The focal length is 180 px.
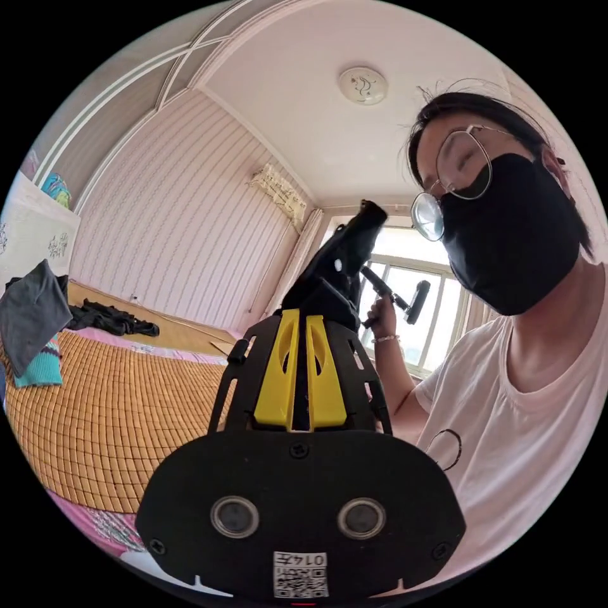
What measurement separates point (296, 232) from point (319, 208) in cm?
68.4

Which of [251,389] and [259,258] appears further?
[259,258]

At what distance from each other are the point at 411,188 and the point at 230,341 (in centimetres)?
323.0

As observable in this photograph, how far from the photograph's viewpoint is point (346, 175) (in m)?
2.262

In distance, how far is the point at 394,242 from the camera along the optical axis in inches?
96.54

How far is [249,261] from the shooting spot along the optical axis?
8.256 ft

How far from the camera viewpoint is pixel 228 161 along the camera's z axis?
173.7 centimetres

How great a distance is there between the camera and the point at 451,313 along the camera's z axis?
1759 millimetres

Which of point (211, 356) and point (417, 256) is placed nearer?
point (211, 356)

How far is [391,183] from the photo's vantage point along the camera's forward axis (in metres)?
2.071

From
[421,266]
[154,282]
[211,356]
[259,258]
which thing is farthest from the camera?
[259,258]

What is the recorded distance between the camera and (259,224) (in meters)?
2.444

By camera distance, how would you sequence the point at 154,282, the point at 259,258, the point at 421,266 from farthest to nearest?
the point at 259,258 → the point at 421,266 → the point at 154,282

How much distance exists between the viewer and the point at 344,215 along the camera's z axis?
2736 millimetres

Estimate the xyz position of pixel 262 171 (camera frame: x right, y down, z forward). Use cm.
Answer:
(-59.8, -193.5, 199.1)

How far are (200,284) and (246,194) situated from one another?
1.396m

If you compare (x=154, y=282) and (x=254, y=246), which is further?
(x=254, y=246)

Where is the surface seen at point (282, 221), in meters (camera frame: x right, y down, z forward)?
(-0.387, -1.480, 2.733)

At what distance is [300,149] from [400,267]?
91.34 inches

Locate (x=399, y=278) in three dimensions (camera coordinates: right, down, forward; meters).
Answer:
(1.339, -0.459, 2.315)

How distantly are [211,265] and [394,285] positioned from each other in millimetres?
2513

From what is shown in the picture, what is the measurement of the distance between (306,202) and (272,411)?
11.306 feet

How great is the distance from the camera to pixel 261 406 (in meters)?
0.064
